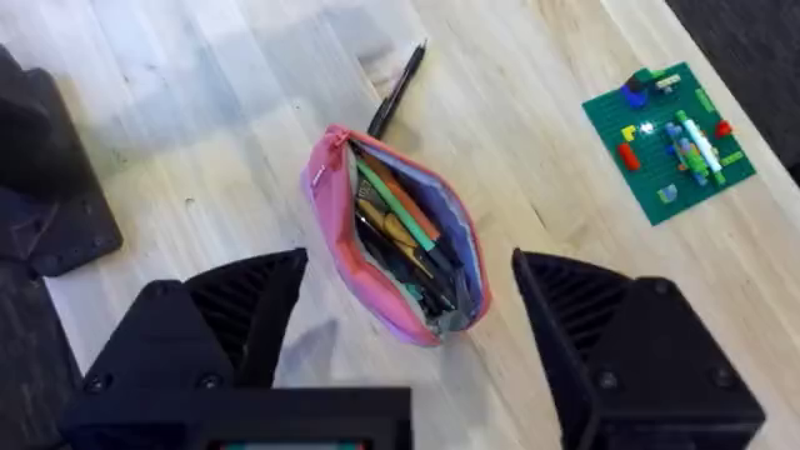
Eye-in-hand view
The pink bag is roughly 11.4 cm across.
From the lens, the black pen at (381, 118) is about 48.7 cm away.
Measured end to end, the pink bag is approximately 21.2 cm.
